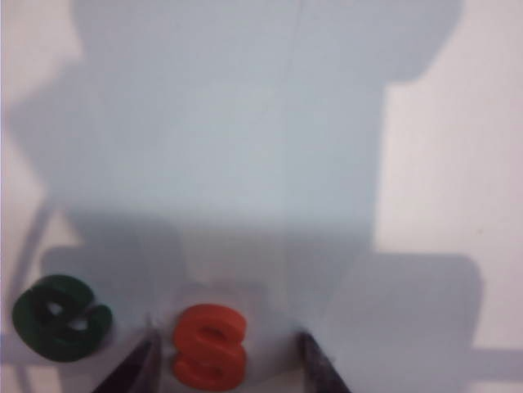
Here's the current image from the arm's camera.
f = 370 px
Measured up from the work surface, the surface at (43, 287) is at 0 mm.
